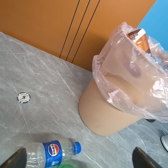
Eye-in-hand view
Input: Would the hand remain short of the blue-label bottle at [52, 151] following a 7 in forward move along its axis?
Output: no
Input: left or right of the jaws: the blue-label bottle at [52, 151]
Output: left
